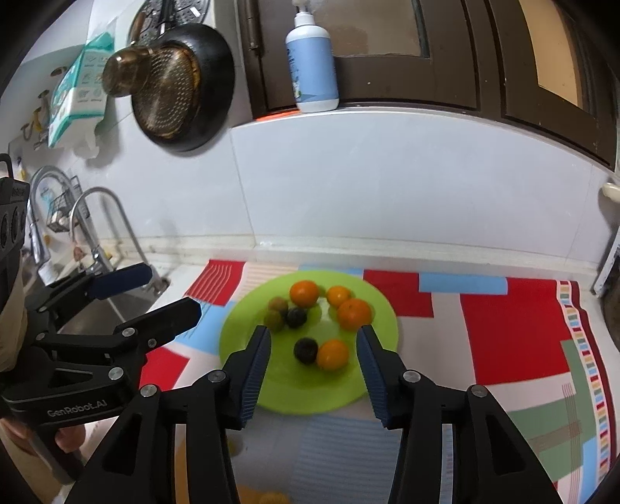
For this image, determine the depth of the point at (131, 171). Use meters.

approximately 0.375m

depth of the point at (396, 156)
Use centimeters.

approximately 26.3cm

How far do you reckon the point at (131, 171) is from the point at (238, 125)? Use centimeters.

approximately 29.7cm

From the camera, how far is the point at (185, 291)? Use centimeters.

approximately 39.3cm

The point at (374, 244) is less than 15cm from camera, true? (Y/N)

N

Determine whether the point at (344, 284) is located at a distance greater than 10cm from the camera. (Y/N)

Y

